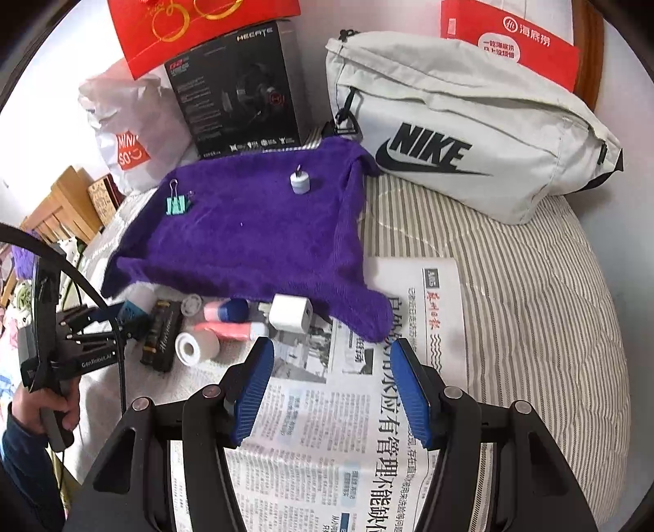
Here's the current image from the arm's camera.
Query: What's the z-distance of the surface at [150, 293] from the camera?
Result: 243 millimetres
Query: Which is nearer to the camera, would you say: the surface at [181, 246] or the surface at [160, 172]?
Result: the surface at [181, 246]
Query: distance camera the surface at [357, 370]
Result: 191 millimetres
Query: please estimate depth for the surface at [414, 79]
Result: 216 millimetres
Query: Using depth, how far is the surface at [357, 370] from the surface at [235, 234]?
Result: 209 millimetres
